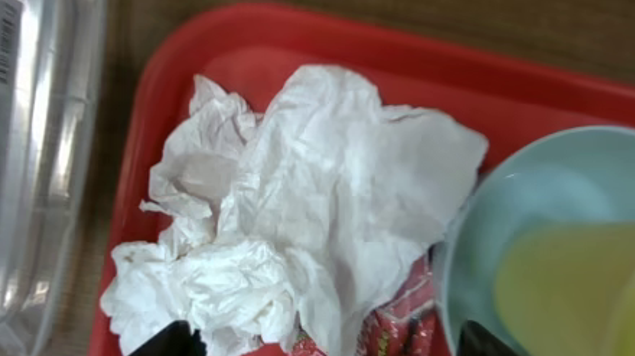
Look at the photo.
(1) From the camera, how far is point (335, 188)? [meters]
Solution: 0.179
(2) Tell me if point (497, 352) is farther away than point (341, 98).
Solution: no
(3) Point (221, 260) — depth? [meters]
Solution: 0.165
